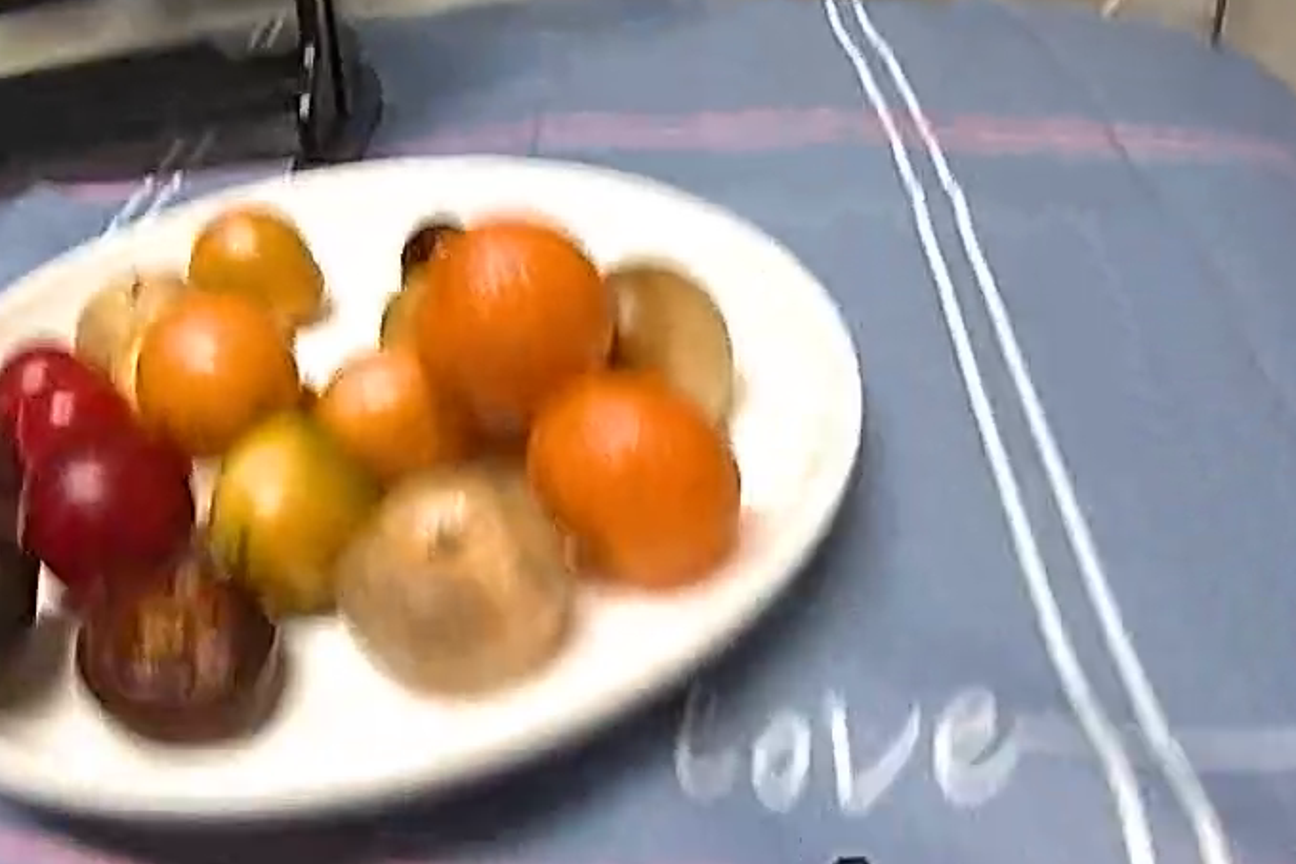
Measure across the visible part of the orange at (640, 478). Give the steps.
Physical span ≈ 3.5 cm
Opposite edges: (569, 533), (713, 423)
Span in pixels = √((713 − 569)² + (533 − 423)²) = 181 px
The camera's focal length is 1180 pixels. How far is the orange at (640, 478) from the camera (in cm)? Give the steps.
Depth = focal length × physical span / span in pixels = 1180 × 3.5 / 181 = 22.8 cm
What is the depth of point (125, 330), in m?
0.30
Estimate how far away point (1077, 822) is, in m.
0.19
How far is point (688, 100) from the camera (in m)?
0.43
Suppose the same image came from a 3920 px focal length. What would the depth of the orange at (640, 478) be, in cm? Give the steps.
Depth = focal length × physical span / span in pixels = 3920 × 3.5 / 181 = 75.8 cm
